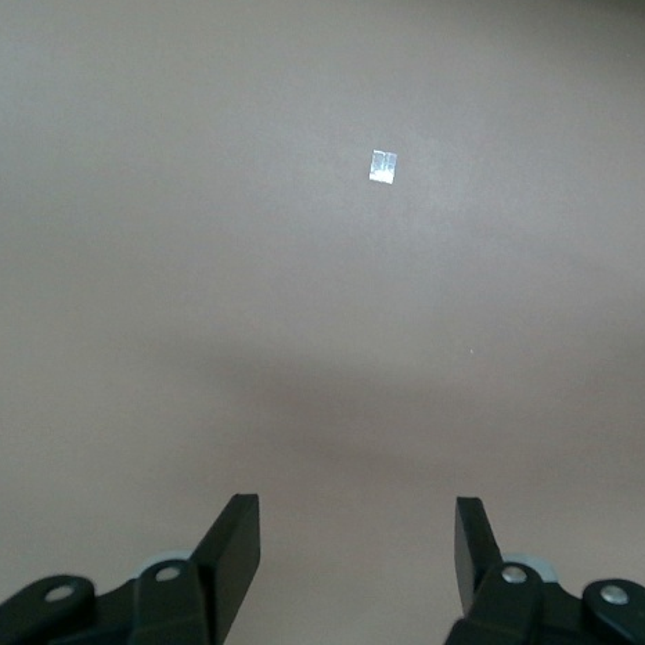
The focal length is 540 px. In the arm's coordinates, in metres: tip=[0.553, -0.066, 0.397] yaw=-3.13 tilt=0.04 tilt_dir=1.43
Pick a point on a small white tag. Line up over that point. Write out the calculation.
Small white tag: pixel (381, 161)
Where the gripper would land: (383, 327)
Offset right in the image ≈ 0.000 m
Offset up in the image ≈ 0.170 m
Image right, in the arm's axes = (cos(yaw), sin(yaw)) = (cos(-3.13), sin(-3.13)) = (-1.000, -0.012)
Image up, in the arm's axes = (-sin(yaw), cos(yaw)) = (0.012, -1.000)
Move = offset right × image right + offset up × image up = 0.000 × (-1.000, -0.012) + 0.170 × (0.012, -1.000) = (0.002, -0.170) m
New position = tip + move = (0.553, -0.066) + (0.002, -0.170) = (0.555, -0.236) m
Length of the move = √(0.002² + (-0.170)²) = 0.170 m
Lined up before the move (within 0.02 m)? 0.170 ≥ 0.02, so no
